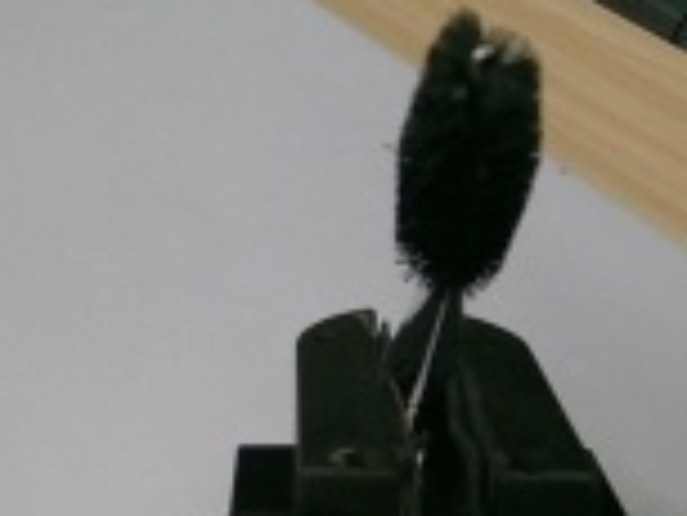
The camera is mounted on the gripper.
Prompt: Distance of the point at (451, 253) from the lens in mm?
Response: 91 millimeters.

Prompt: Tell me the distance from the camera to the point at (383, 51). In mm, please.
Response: 442 millimeters.

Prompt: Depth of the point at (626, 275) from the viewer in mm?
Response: 361 millimeters.

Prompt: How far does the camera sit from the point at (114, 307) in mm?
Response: 384 millimeters.

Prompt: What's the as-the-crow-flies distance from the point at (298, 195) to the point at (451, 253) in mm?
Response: 314 millimeters.

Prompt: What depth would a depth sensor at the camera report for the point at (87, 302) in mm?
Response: 386 millimeters.

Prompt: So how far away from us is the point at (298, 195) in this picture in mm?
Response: 402 millimeters.

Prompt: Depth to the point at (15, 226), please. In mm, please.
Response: 414 millimeters.

